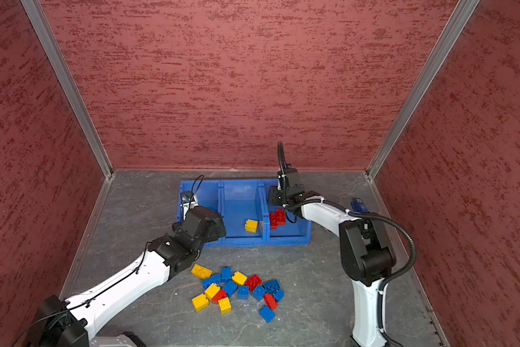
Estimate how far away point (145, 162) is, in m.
1.24
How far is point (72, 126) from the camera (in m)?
1.00
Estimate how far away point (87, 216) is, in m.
1.13
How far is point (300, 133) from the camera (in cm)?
110.5
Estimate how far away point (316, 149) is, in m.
1.18
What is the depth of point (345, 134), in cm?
111.7
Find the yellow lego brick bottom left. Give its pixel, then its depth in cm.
(200, 302), 85.2 cm
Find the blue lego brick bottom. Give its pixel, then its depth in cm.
(265, 312), 85.6 cm
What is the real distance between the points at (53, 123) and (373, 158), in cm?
124.2
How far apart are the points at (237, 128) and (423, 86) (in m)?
0.65
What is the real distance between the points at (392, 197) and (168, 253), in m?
0.98
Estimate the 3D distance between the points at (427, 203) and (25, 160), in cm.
125.4
